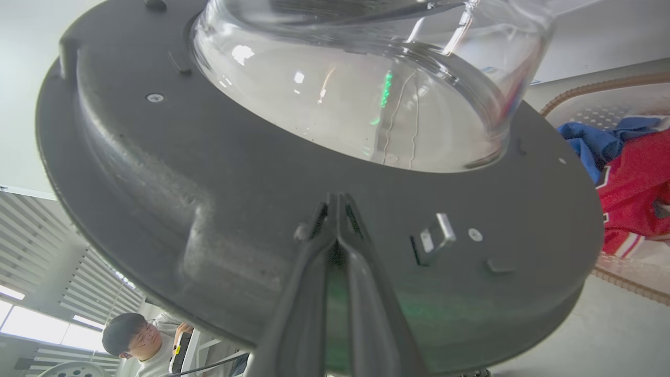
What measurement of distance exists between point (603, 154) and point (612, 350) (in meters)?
0.316

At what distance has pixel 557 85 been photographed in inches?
20.80

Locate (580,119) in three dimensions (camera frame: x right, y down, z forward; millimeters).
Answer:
(398, -107, 399)

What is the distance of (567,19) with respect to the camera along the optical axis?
0.322 metres

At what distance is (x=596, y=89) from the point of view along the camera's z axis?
342 millimetres

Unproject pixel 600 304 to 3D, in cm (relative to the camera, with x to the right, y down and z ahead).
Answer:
(44.8, 19.7, 40.8)

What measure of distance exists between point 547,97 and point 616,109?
214 millimetres

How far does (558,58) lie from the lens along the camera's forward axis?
42.9 centimetres

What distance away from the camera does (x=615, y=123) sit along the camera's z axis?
1.227 feet

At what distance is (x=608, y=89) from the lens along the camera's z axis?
1.084 ft

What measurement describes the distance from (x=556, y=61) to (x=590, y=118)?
0.124m

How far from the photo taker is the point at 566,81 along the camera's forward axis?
0.507 meters

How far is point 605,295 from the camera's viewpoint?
40.4cm

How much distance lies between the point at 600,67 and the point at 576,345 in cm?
48.3

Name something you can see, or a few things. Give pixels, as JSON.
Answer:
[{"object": "metal latch", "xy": [437, 238]}, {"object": "person", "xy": [130, 340]}, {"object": "glass bowl", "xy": [356, 89]}]
